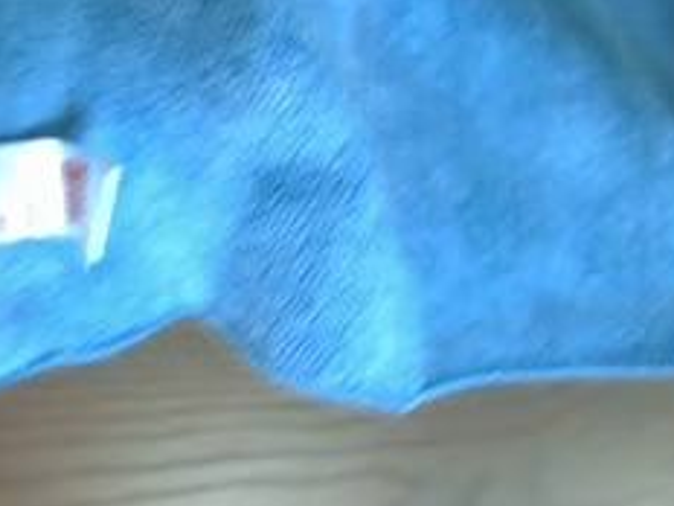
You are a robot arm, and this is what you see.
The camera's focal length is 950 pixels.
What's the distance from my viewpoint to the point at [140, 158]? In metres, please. 0.194 metres.
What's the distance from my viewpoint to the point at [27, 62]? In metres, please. 0.171 metres.
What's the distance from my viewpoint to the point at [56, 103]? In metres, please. 0.178 metres.
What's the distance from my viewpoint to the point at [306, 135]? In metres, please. 0.203 metres.
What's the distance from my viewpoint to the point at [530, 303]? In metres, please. 0.285 metres.
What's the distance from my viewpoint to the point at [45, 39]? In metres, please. 0.171 metres.
